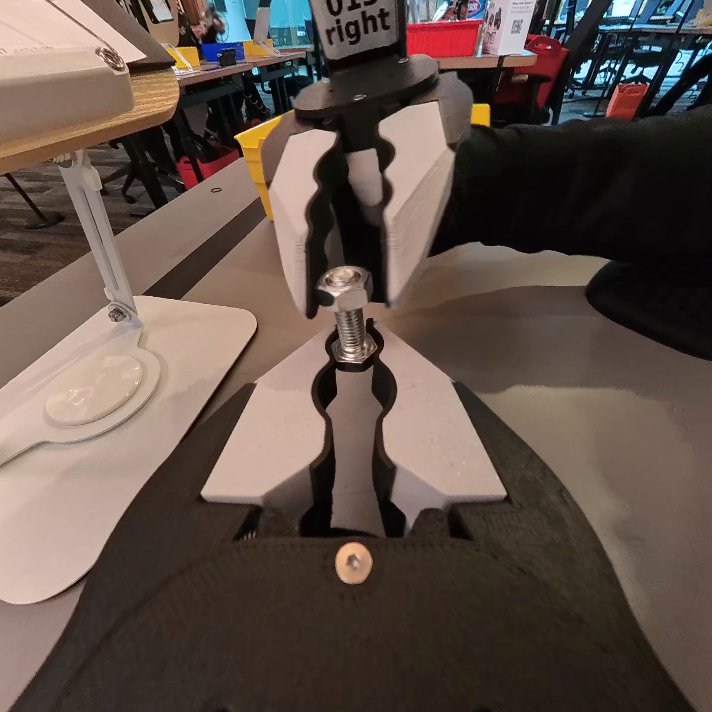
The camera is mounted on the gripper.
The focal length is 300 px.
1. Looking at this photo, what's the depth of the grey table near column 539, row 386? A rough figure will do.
0.22 m.
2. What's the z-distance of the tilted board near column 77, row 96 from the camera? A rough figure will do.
0.14 m.
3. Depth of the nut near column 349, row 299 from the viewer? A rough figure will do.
0.09 m.
